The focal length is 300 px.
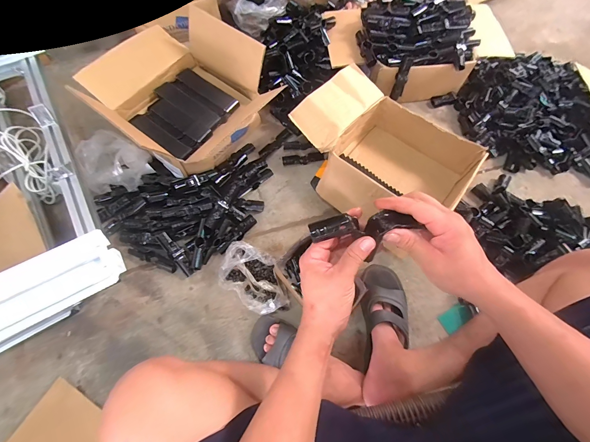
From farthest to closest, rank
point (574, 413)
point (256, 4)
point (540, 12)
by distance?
point (540, 12), point (256, 4), point (574, 413)

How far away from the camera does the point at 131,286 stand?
78.5 centimetres

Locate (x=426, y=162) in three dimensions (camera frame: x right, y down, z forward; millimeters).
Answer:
(412, -183, 929)

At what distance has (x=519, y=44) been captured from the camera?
121.0 centimetres

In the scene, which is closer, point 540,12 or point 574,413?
point 574,413

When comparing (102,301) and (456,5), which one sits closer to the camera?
(102,301)

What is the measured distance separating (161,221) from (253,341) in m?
0.395

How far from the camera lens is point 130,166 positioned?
0.834 metres

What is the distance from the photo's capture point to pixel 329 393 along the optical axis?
0.545 metres

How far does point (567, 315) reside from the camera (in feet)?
1.383

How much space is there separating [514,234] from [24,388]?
4.079 ft

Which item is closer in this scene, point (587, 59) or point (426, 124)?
point (426, 124)

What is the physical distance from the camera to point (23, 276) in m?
0.553

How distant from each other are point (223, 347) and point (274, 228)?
32.2 centimetres

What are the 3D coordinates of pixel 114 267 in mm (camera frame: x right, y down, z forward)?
(-366, 95, 607)

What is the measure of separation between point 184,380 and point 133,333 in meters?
0.464

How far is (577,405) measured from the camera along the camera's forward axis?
311mm

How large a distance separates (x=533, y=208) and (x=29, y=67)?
1530 mm

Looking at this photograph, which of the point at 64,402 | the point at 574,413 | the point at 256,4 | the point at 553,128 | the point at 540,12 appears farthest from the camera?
the point at 540,12

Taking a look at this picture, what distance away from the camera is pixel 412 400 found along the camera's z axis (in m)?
0.512

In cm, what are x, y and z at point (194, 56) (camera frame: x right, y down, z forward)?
(-32.6, -53.3, 95.3)

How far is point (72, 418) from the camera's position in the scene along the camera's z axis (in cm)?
68.2

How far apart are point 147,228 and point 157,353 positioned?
1.031 feet
